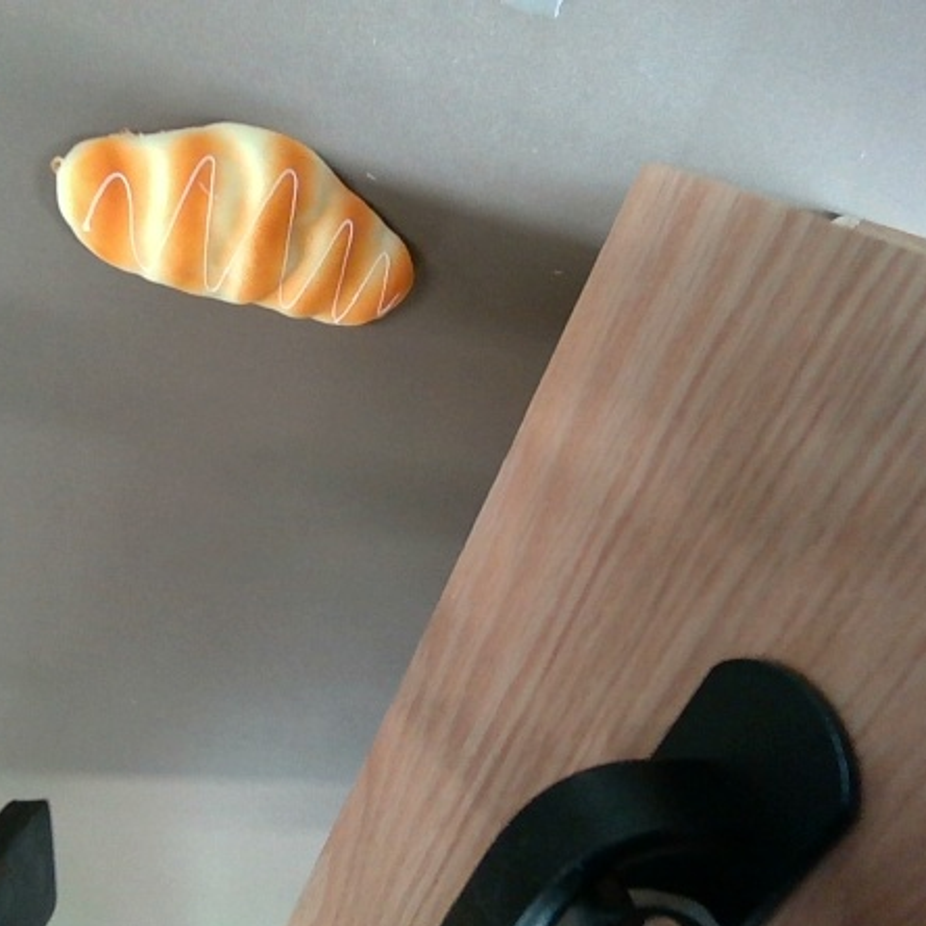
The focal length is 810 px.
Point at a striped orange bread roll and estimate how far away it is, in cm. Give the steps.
Position in the image: (226, 209)
Opposite edges: (57, 172), (406, 252)
Size in the image = sqrt((406 - 57)^2 + (252 - 172)^2) = 358 px
Real size ≈ 12.9 cm
Distance from the camera = focal length * real size / size in the image = 810 * 12.9 / 358 = 29.2 cm
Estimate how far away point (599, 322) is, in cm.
16.1
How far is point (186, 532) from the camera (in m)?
0.382
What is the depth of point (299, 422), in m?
0.366
